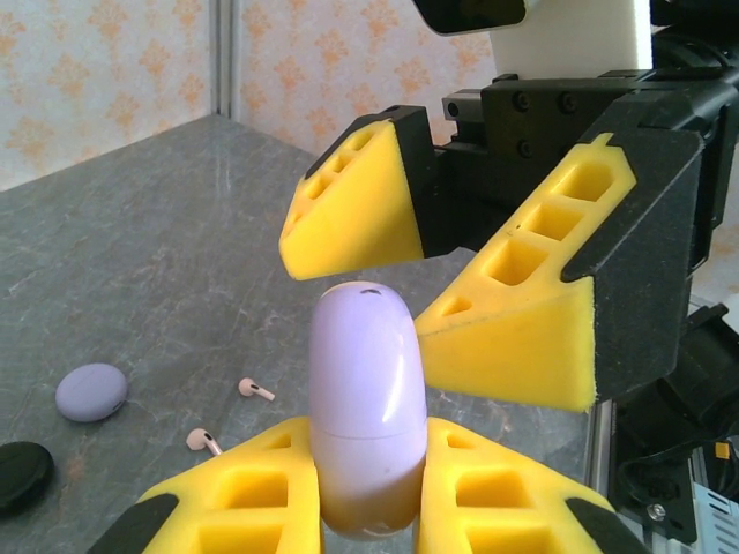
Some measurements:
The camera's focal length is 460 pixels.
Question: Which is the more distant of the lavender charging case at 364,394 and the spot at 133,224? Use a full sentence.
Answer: Out of the lavender charging case at 364,394 and the spot at 133,224, the one further from the camera is the spot at 133,224.

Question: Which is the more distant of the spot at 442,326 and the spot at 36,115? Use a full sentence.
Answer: Out of the spot at 442,326 and the spot at 36,115, the one further from the camera is the spot at 36,115.

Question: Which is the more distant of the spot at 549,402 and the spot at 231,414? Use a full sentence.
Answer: Out of the spot at 549,402 and the spot at 231,414, the one further from the camera is the spot at 231,414.

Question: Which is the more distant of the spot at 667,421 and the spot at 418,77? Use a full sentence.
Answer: Out of the spot at 667,421 and the spot at 418,77, the one further from the camera is the spot at 418,77.

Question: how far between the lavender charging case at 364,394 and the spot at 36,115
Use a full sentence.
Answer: From the lavender charging case at 364,394 to the spot at 36,115 it is 67.8 cm.

